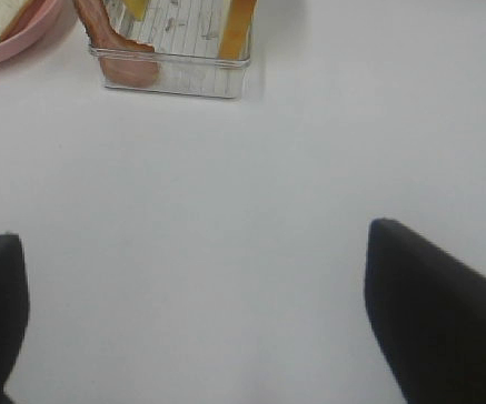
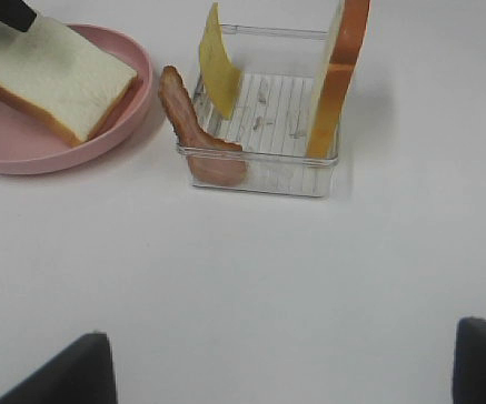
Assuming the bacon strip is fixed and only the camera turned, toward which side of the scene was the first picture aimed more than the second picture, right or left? right
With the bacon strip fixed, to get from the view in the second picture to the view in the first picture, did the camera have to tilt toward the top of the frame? no
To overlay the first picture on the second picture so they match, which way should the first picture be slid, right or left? right
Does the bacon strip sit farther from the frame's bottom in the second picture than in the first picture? no
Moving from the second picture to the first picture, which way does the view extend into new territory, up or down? down
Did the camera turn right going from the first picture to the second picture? no
